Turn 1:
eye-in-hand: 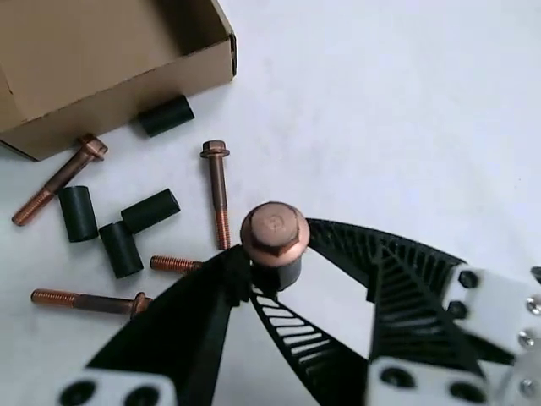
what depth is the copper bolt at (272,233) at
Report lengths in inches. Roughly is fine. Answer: Depth: 5 inches.
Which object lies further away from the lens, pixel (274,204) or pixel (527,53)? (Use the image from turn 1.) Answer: That's pixel (527,53).
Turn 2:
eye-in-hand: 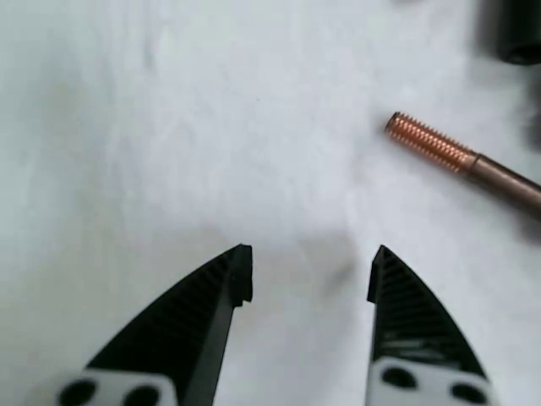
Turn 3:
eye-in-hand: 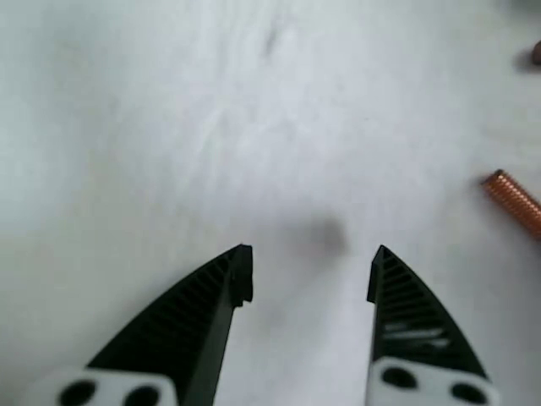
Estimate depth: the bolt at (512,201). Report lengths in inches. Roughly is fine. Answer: Around 5 inches.
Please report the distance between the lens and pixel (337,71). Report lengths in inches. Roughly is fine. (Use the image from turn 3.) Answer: Somewhere near 6 inches.
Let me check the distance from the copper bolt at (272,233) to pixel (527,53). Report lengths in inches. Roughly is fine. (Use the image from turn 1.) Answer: Roughly 12 inches in a straight line.
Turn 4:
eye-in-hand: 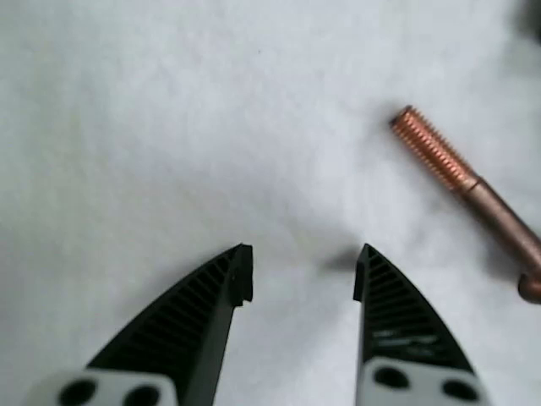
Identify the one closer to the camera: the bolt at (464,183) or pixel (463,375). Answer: Pixel (463,375).
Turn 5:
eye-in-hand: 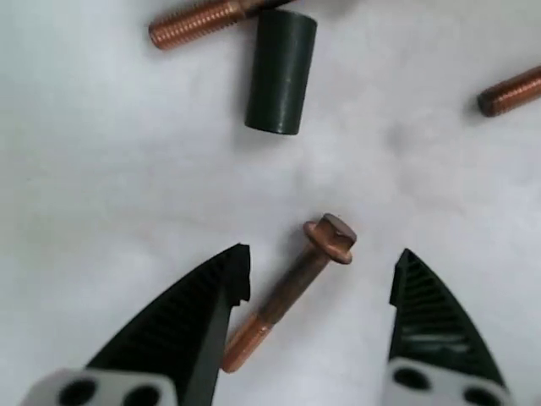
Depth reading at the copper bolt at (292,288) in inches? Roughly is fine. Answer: It's 6 inches away.
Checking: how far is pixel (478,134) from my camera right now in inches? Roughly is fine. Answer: Estimated at 5 inches.
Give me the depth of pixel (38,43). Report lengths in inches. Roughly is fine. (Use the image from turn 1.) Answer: Roughly 11 inches.
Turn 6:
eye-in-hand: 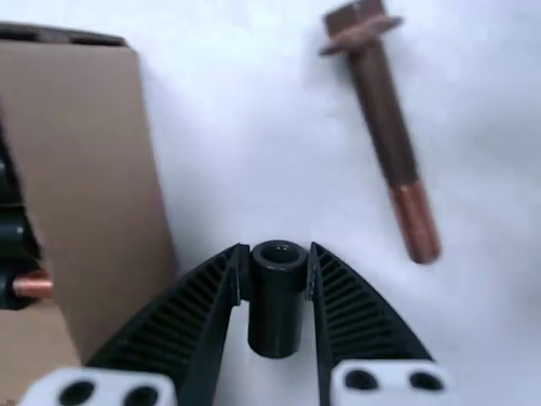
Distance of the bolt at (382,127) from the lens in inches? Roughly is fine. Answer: Somewhere near 4 inches.
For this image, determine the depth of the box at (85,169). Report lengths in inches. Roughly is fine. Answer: Roughly 4 inches from the viewpoint.
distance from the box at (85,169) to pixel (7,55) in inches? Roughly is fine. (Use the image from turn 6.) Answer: Roughly 1 inch.
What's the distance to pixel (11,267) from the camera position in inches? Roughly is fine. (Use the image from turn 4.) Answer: Somewhere near 5 inches.
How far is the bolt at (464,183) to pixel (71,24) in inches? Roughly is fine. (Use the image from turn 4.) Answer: 5 inches
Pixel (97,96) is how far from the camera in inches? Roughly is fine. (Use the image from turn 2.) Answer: Close to 6 inches.
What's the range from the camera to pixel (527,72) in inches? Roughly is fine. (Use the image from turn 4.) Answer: 5 inches, roughly.
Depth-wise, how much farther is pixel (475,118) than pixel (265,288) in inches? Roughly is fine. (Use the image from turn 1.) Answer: Just about 6 inches.
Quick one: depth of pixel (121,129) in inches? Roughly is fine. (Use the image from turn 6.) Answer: About 4 inches.
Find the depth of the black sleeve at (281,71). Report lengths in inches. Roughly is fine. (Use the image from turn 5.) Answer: The depth is 5 inches.
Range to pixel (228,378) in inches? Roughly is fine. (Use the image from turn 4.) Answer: Depth: 5 inches.
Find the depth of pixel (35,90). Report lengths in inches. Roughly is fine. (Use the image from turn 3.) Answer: Around 6 inches.
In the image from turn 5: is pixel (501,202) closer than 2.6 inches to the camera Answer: nope
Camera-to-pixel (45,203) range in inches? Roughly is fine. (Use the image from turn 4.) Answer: I'd estimate 5 inches.
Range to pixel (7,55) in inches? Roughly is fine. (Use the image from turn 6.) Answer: It's about 3 inches away.
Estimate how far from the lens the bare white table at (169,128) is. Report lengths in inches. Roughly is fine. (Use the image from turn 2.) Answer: Its depth is about 6 inches.
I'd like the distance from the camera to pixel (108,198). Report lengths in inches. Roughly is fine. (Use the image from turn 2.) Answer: Somewhere near 6 inches.
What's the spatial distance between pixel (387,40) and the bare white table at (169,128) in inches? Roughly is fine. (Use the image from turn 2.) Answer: roughly 3 inches
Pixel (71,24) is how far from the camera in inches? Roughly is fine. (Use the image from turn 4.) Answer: It's roughly 5 inches from the lens.
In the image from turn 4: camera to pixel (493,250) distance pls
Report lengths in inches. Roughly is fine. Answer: That's 5 inches.
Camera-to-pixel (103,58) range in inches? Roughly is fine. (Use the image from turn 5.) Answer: 5 inches or so.
